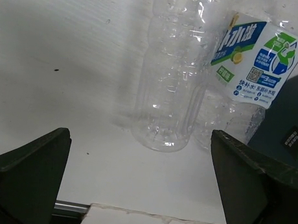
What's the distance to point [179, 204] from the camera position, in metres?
Roughly 0.41 m from the viewpoint.
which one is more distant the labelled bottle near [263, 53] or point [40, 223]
The labelled bottle near [263, 53], by depth.
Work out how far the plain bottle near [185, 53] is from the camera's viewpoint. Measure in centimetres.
About 20 cm from the camera.
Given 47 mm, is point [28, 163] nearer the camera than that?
no
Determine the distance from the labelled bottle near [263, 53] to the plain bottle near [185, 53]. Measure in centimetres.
Approximately 7 cm.
